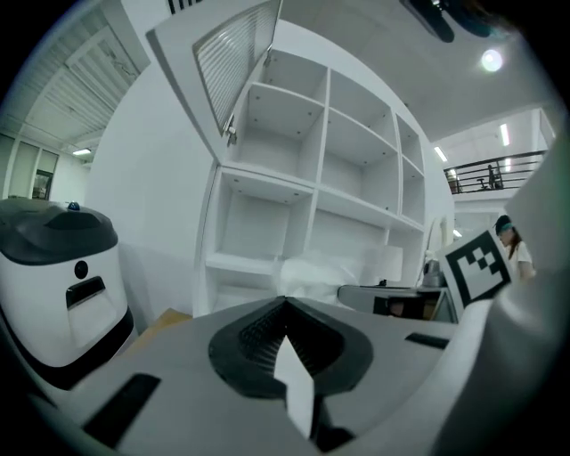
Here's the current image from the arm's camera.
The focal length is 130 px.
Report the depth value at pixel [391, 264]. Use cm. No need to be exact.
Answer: 49 centimetres.
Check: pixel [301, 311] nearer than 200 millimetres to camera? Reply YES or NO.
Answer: YES.
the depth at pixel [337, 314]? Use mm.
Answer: 74 millimetres.
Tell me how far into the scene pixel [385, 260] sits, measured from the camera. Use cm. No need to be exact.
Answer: 51 centimetres.
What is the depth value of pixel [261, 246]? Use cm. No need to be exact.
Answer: 49 centimetres.
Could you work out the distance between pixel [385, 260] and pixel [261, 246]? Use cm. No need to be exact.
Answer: 54 centimetres.
